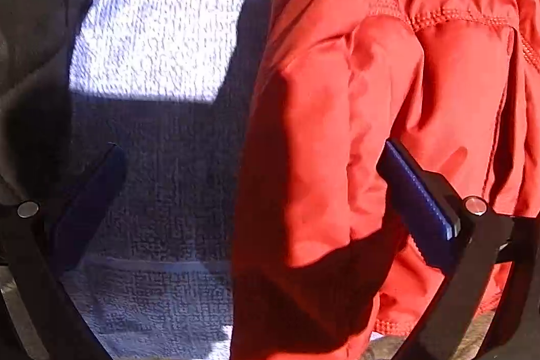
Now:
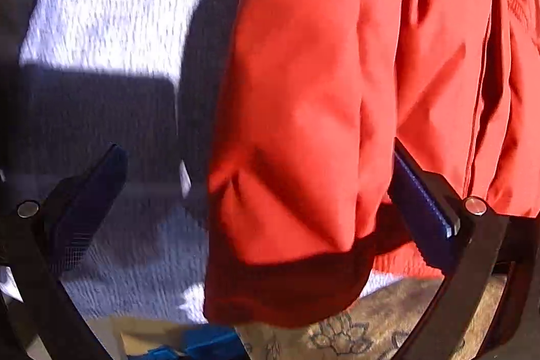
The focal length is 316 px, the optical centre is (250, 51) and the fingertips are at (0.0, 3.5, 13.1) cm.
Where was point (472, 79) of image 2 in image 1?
[482, 159]
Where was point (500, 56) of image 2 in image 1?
[513, 128]
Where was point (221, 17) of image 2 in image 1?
[238, 109]
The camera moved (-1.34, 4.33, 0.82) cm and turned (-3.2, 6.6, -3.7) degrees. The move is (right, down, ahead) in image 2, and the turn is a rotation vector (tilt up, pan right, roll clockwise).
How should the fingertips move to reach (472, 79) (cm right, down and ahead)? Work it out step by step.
Same point in image 1: (482, 159)
Lens distortion: too large to triangulate
Depth by eye ≈ 13.6 cm
Right of the camera ≈ 11.7 cm
Down from the camera ≈ 1.5 cm
Offset = (right, down, depth) - fingertips = (11.7, 1.5, 13.6) - (0.0, 3.5, 13.1) = (11.7, -2.0, 0.5) cm
Between the fingers? no
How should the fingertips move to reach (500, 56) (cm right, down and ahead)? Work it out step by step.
Same point in image 1: (513, 128)
Lens distortion: too large to triangulate
Depth by eye ≈ 14.8 cm
Right of the camera ≈ 15.2 cm
Down from the camera ≈ 0.3 cm
Offset = (right, down, depth) - fingertips = (15.2, 0.3, 14.8) - (0.0, 3.5, 13.1) = (15.2, -3.2, 1.7) cm
Between the fingers? no
